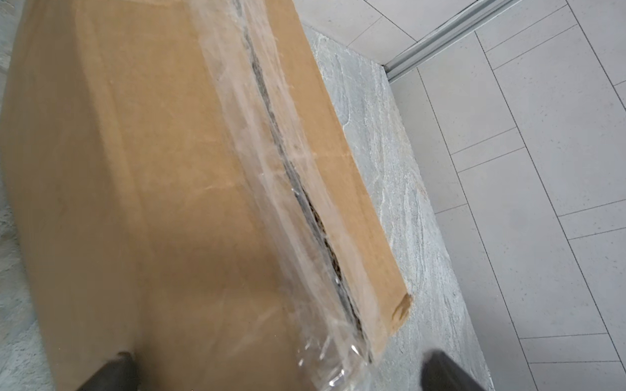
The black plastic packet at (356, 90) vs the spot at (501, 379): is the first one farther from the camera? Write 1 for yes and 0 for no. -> Not in frame
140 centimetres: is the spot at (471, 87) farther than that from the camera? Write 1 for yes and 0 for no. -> 0
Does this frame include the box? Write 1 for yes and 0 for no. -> 1
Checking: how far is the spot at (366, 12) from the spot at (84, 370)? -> 63.1 centimetres
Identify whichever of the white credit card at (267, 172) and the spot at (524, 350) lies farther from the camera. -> Not in this picture
